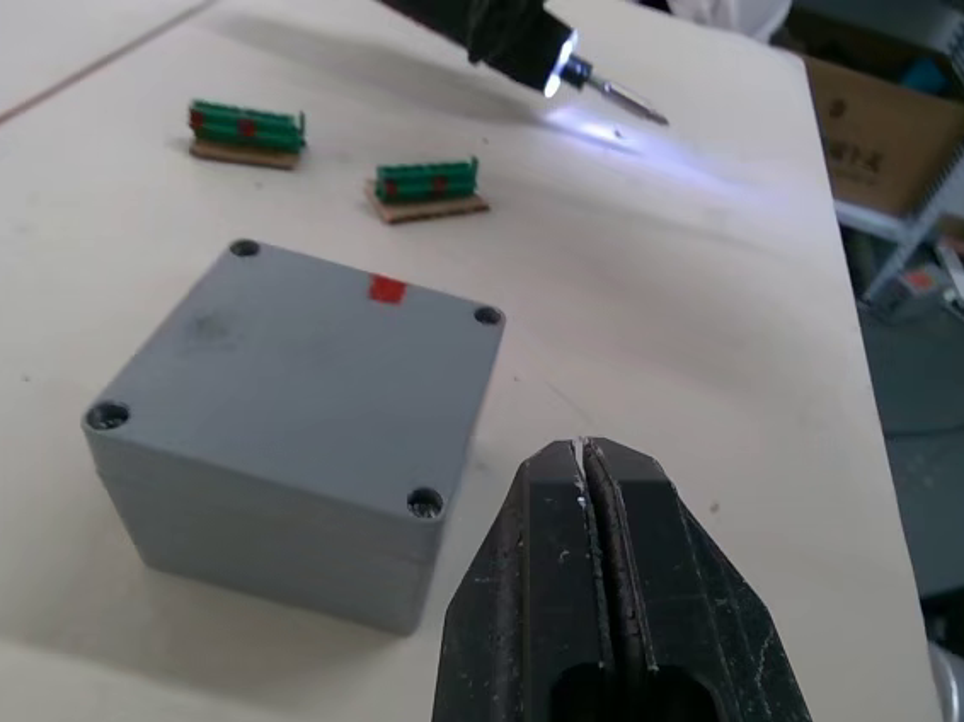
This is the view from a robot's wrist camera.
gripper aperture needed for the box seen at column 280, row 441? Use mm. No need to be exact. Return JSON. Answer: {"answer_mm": 75}
